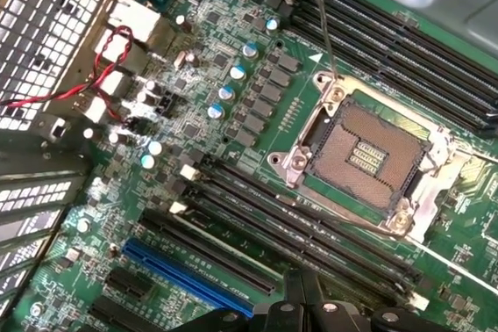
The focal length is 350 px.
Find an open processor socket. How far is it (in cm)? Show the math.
Location: (373, 158)
Opposite edges: (337, 215), (399, 103)
Apparent size = √((399 − 337)² + (215 − 103)²) = 128 px
Physical size ≈ 7.7 cm
Distance = focal length × physical size ÷ apparent size = 350 × 7.7 ÷ 128 = 21.1 cm
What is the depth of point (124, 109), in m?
0.211
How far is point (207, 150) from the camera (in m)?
0.210
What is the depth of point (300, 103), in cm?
20.9
